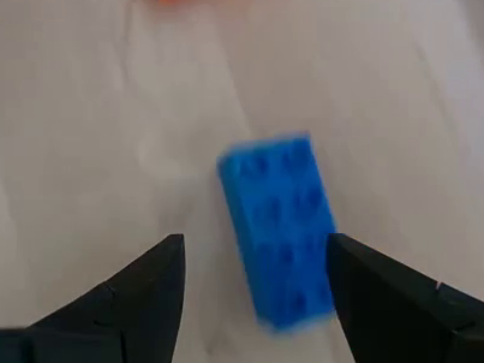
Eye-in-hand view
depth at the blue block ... 5 inches
